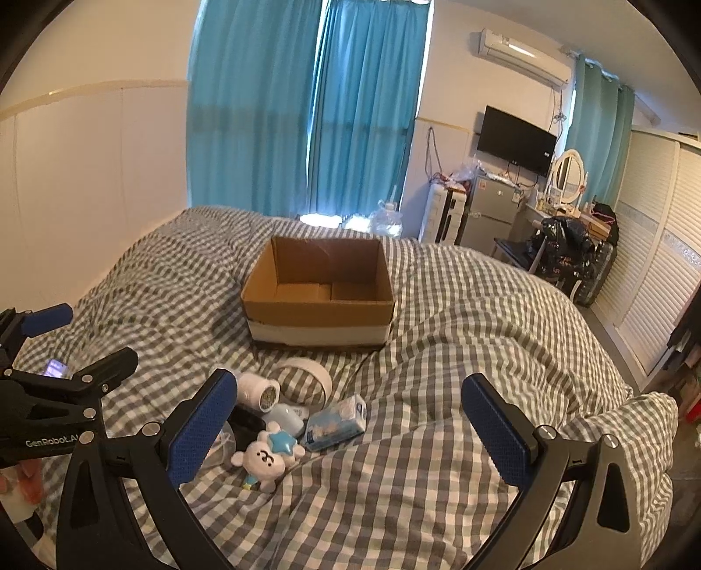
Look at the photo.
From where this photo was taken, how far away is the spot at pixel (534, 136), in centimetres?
Estimated at 165.9 cm.
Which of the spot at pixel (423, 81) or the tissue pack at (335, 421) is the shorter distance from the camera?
Looks like the tissue pack at (335, 421).
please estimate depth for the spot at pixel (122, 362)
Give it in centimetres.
Close to 11.6 cm.
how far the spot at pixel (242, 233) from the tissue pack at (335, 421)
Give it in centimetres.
approx 61.2 cm
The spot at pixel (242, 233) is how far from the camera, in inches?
It's about 28.0 in away.
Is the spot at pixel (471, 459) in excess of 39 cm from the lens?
no
